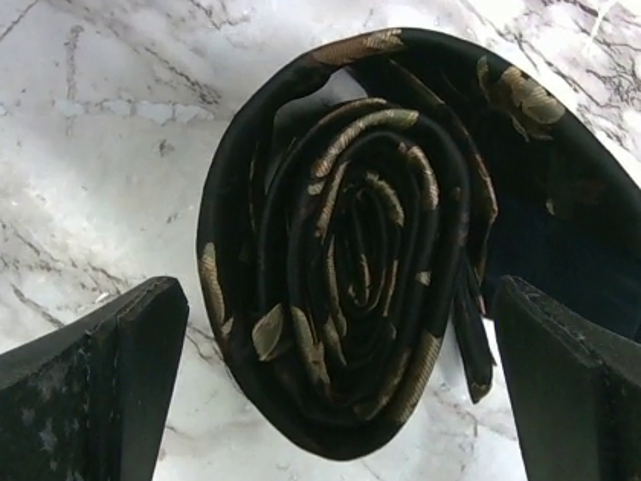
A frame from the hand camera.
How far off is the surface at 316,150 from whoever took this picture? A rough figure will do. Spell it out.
fifteen centimetres
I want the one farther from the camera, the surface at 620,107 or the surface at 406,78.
the surface at 620,107
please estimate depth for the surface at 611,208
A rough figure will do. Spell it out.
sixteen centimetres
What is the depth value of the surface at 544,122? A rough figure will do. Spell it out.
fifteen centimetres
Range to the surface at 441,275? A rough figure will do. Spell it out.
sixteen centimetres
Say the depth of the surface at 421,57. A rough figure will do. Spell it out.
fifteen centimetres
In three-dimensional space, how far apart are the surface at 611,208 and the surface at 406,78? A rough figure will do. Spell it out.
seven centimetres
